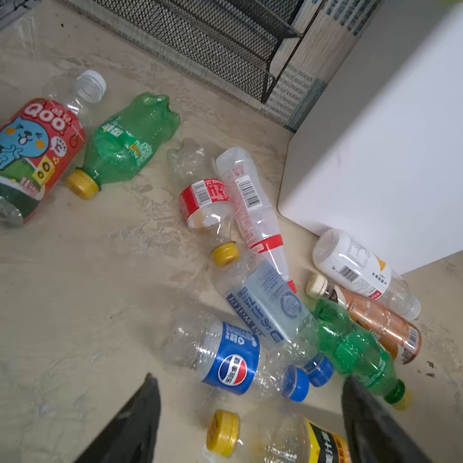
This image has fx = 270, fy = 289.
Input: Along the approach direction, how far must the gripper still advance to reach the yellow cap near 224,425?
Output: 7.3 cm in the pointing direction.
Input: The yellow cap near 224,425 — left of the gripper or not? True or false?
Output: true
